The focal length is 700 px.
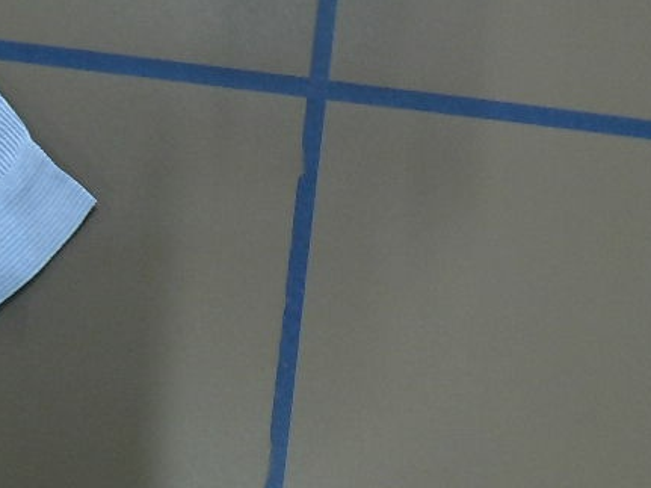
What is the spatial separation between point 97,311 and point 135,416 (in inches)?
2.22

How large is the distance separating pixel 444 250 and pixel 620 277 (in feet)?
0.308

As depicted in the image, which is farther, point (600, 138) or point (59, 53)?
point (600, 138)

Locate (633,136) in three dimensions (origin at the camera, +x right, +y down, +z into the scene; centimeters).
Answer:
(16.1, -5.6, 37.9)

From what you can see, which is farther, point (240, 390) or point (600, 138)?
point (600, 138)

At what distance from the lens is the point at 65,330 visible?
13.56 inches

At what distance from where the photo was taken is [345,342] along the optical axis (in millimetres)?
358

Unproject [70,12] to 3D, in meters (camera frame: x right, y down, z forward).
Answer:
(-0.129, -0.117, 0.352)

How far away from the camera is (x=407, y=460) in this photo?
0.359 m

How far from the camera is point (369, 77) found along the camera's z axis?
36.6 cm

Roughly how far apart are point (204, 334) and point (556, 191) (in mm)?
197

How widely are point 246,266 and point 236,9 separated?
131 millimetres

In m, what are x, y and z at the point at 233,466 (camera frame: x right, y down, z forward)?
(-0.047, 0.113, 0.350)

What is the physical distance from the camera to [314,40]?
36.4 centimetres

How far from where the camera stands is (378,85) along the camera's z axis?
366 mm

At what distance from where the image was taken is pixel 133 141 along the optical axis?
352mm

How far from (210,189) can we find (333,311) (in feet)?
0.290

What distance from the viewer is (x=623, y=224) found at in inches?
14.81

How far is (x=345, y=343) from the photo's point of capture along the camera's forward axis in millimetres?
358

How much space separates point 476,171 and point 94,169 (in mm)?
196
